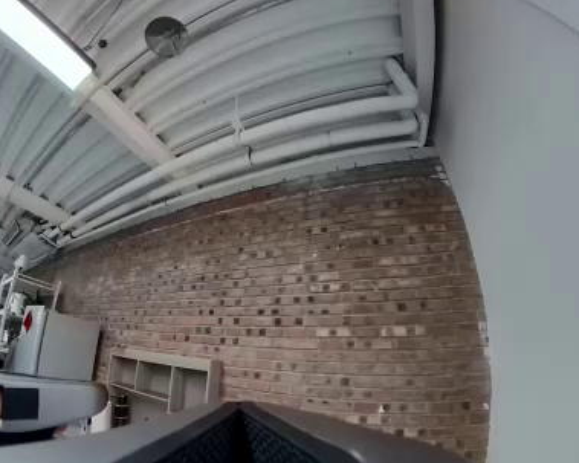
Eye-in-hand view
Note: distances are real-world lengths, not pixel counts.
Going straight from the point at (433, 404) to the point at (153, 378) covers 157 centimetres.
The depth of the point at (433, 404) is 79 centimetres.
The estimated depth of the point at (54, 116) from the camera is 122 centimetres.
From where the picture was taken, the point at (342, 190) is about 147 centimetres away.
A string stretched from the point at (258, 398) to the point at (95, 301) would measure 183 centimetres.
